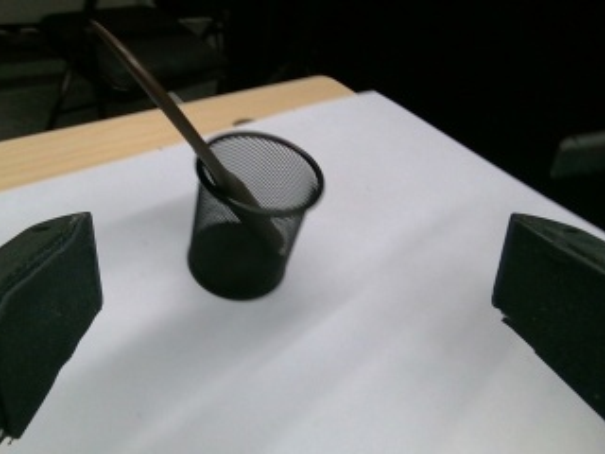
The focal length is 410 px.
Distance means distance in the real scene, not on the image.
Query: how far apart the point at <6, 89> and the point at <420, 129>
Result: ~1564 millimetres.
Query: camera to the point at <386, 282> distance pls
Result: ~376 millimetres.
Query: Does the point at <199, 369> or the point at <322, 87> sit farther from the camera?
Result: The point at <322, 87>.
